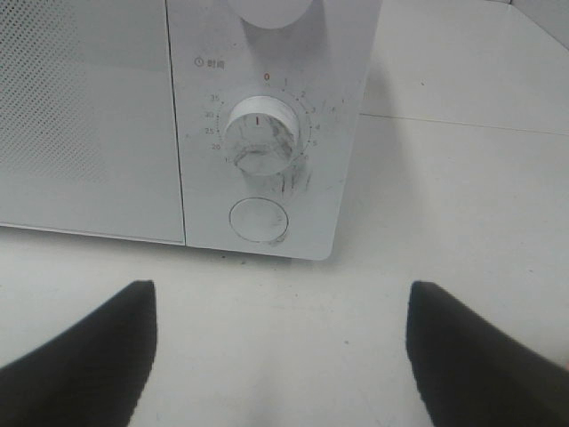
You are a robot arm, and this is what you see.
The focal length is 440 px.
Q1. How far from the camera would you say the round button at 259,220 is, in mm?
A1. 268 millimetres.

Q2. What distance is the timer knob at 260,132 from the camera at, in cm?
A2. 21.2 centimetres.

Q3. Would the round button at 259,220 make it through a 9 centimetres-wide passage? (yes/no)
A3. Yes.

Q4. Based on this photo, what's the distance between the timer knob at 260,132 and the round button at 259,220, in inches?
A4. 2.8 inches.

